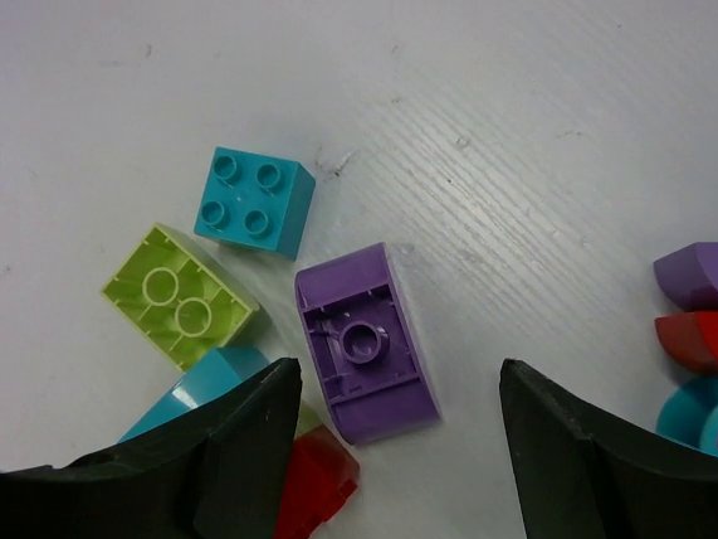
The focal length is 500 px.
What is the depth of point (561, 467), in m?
0.09
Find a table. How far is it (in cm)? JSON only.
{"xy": [565, 150], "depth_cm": 17.3}
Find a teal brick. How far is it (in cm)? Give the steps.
Pixel: (254, 200)
Opposite edges: (205, 188), (307, 214)
Size in pixels = √((307 - 205)² + (214 - 188)²) = 105 px
True size ≈ 3.5 cm
Depth = focal length · true size / size in pixels = 500 · 3.5 / 105 = 16.7 cm
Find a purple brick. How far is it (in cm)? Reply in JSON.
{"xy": [366, 341], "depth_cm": 15.9}
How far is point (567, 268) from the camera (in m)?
0.17
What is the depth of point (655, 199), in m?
0.17
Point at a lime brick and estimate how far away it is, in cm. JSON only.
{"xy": [180, 296], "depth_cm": 16.4}
